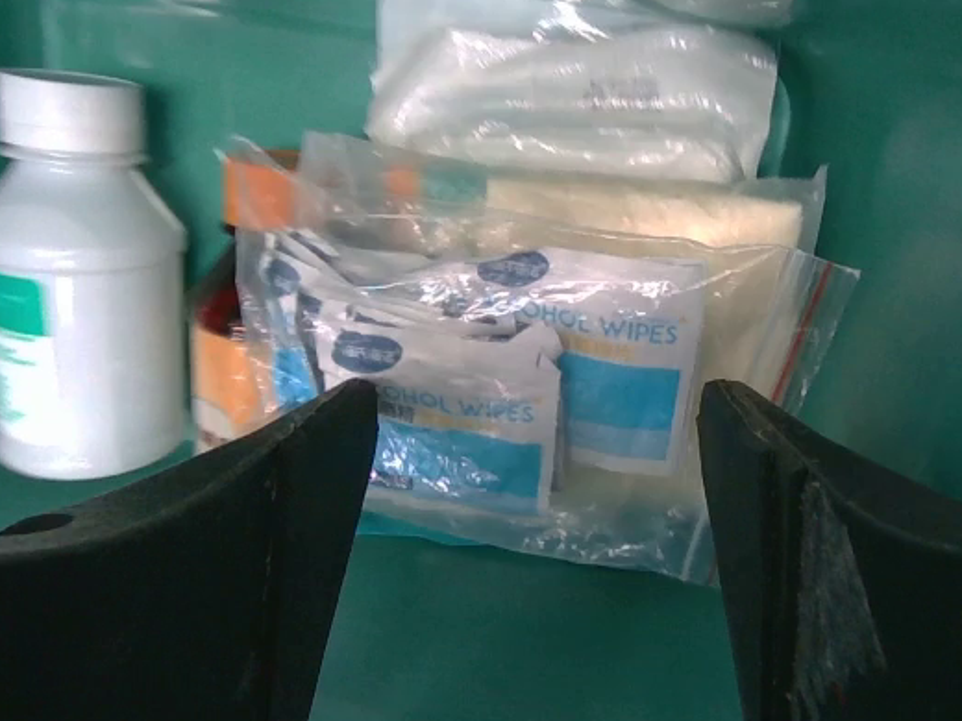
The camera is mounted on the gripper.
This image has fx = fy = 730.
### An arrow in the image starts at the white bottle seen at (67, 305) and ends at the wrapped gauze pack. Ignoring vertical movement, which way does it point, left or right?
right

### From the camera's view, which side of the white bottle seen at (67, 305) faces away from the wrapped gauze pack, left or right, so a sideways reach there won't hit the wrapped gauze pack?
left

